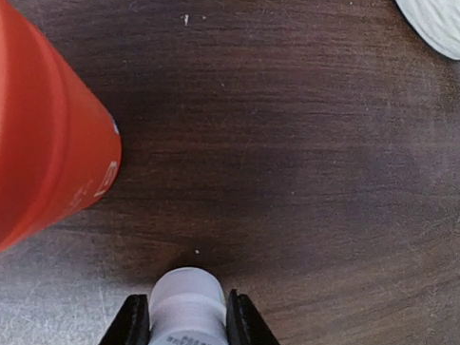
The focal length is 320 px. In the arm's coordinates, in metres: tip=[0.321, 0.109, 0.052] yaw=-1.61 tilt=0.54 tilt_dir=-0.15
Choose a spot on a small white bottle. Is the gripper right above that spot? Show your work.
Small white bottle: pixel (188, 310)
Spot straight below the gripper: (188, 309)
Error right in the image: about 0.000 m
Error up in the image: about 0.003 m
Image right, in the arm's axes = (cos(yaw), sin(yaw)) = (cos(-1.61), sin(-1.61)) = (-0.039, -0.999)
Image up, in the arm's axes = (-sin(yaw), cos(yaw)) = (0.999, -0.039)
Move = error right * image right + error up * image up = 0.000 * (-0.039, -0.999) + 0.003 * (0.999, -0.039) = (0.003, 0.000) m
Goal = tip + move = (0.321, 0.109) + (0.003, 0.000) = (0.324, 0.109) m
Distance to move = sqrt(0.003^2 + 0.000^2) = 0.003 m
Lined up (within 0.02 m)? 0.003 < 0.02, so yes
